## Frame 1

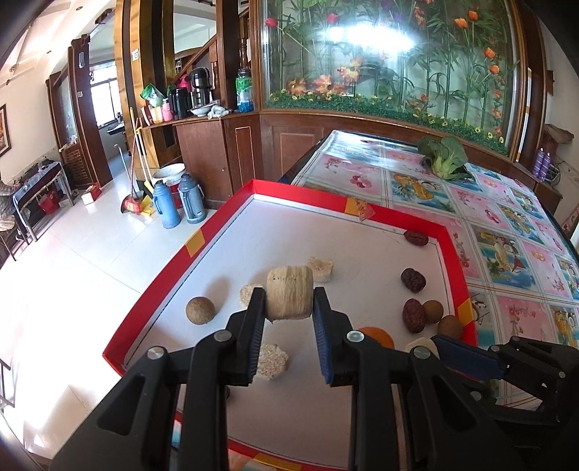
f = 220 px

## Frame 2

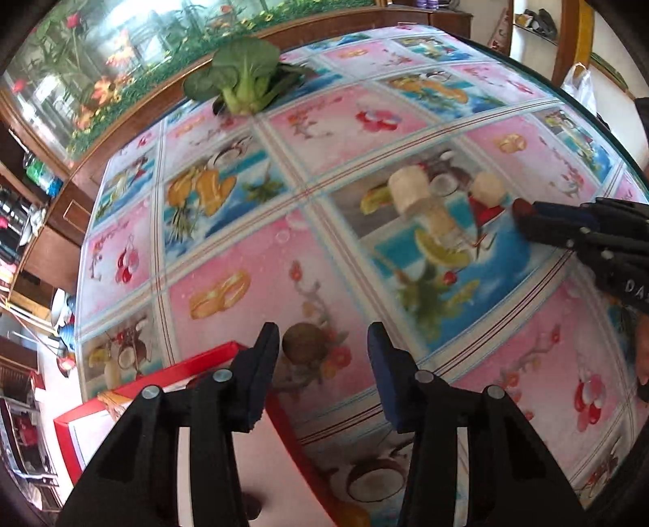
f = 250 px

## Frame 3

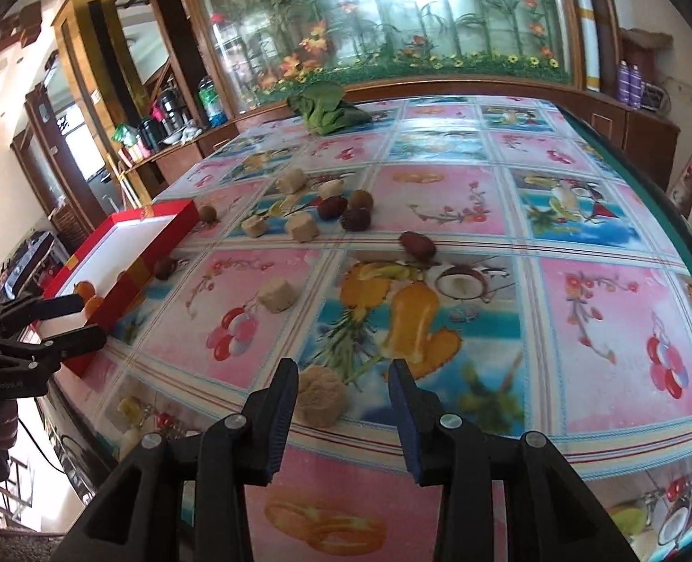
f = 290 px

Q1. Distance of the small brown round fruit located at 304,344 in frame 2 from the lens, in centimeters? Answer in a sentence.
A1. The small brown round fruit located at 304,344 in frame 2 sits about 12.9 cm away.

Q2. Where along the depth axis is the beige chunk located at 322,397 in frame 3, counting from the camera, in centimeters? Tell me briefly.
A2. Estimated at 12.6 cm.

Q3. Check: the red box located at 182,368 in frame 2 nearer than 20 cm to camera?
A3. yes

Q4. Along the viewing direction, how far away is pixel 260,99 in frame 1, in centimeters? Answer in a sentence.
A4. Pixel 260,99 in frame 1 sits about 122.2 cm away.

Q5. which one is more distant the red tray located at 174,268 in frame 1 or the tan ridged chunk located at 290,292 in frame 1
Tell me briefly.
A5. Probably the red tray.

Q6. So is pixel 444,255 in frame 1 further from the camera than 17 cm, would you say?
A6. yes

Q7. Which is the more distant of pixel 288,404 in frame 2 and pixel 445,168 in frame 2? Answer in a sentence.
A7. Pixel 445,168 in frame 2 is the more distant one.

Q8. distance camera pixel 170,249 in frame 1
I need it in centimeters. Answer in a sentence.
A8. Pixel 170,249 in frame 1 sits about 136.2 cm away.

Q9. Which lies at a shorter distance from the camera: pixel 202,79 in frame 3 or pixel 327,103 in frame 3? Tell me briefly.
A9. Going with pixel 327,103 in frame 3.

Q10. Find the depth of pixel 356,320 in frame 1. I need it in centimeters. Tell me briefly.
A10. 16.4 cm.

